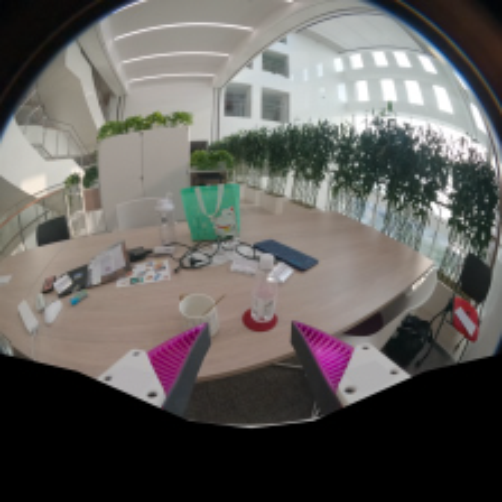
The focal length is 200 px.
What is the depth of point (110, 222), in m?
2.577
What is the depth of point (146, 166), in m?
2.490
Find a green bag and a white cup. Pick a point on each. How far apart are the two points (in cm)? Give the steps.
Green bag: pixel (214, 211), depth ~ 85.8 cm
White cup: pixel (191, 308), depth ~ 44.0 cm
Gap in the image plane ~ 31.2 cm
Depth gap = 85.8 - 44.0 = 41.8 cm
Total distance = sqrt(gap in the image plane**2 + depth gap**2) = sqrt(31.2**2 + 41.8**2) = 52.2 cm
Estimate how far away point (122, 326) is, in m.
0.399
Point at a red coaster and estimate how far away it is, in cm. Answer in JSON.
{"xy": [247, 321], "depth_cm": 46.7}
